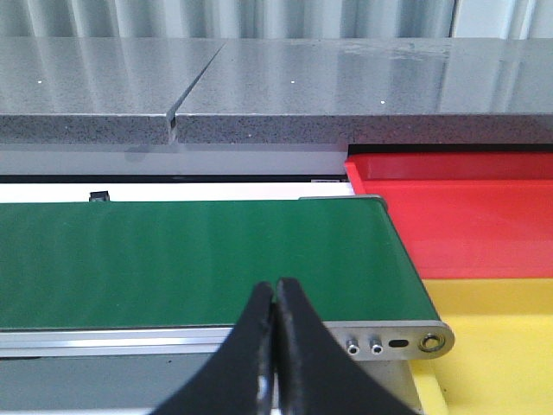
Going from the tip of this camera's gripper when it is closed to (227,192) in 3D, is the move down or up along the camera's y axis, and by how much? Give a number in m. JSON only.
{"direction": "up", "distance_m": 0.039}

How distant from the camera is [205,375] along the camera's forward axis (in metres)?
0.072

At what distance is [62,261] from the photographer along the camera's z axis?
30.2 centimetres

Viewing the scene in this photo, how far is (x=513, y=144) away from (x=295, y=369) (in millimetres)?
562

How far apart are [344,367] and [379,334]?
189 mm

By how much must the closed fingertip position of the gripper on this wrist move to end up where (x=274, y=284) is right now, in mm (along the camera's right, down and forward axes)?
(-3, 26, 164)

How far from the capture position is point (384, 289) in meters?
0.277

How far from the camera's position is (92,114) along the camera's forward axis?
0.514 metres

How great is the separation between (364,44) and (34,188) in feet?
2.431

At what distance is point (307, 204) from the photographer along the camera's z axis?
374 mm

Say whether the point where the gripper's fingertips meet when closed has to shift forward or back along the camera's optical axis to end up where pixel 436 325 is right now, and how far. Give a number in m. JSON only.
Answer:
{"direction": "forward", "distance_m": 0.132}

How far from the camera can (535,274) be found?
0.344 m

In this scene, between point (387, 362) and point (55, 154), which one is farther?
point (55, 154)

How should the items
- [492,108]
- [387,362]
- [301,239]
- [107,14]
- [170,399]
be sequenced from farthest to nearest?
[107,14] > [492,108] > [301,239] > [387,362] > [170,399]

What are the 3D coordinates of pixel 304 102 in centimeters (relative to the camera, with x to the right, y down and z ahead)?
(4.0, -12.5, 56.0)

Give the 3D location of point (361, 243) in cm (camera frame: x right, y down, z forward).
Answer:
(6.6, 3.5, 32.2)

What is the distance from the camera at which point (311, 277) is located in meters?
0.288

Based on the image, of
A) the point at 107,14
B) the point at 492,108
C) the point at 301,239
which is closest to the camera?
the point at 301,239

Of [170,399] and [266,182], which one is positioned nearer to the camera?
[170,399]

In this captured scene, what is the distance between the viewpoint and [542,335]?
1.082ft

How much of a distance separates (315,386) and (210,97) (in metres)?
0.547

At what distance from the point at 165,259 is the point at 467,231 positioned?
322 mm

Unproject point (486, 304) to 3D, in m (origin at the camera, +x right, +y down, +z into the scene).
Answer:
(0.170, 0.086, 0.345)

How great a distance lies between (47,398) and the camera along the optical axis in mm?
274

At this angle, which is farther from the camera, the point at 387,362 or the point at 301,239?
the point at 301,239

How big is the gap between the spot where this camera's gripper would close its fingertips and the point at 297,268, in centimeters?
18.1

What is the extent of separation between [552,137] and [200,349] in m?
0.490
